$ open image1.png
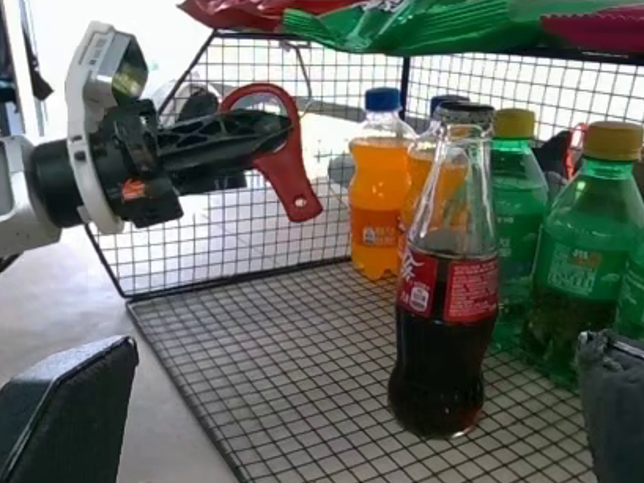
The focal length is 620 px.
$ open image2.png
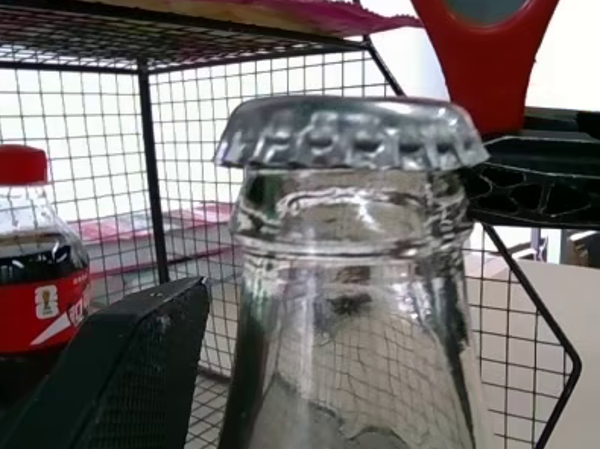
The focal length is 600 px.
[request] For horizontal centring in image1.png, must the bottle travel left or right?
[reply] left
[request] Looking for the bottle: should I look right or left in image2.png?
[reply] left
